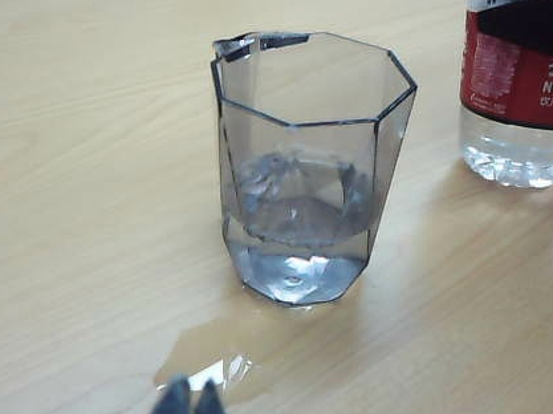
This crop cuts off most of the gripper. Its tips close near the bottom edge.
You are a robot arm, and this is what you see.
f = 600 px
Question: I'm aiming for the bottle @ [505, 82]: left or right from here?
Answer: Going by the photo, right.

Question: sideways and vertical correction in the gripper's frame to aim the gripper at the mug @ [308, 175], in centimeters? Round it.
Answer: The sideways and vertical offset from the gripper's axis to the mug @ [308, 175] is 3 centimeters to the right and 4 centimeters down.

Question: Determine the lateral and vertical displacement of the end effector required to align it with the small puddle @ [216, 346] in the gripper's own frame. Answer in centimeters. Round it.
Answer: It's 1 centimeter to the left and 11 centimeters down.

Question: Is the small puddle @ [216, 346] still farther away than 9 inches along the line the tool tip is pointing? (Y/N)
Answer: N

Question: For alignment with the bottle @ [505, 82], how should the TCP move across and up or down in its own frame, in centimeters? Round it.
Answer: To center the bottle @ [505, 82] on the tool axis, the gripper moves 13 centimeters to the right and 3 centimeters down.

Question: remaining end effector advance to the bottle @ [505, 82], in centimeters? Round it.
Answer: The bottle @ [505, 82] is 22 centimeters ahead.

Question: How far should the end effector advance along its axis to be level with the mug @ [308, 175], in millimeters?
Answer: It's 132 millimeters.

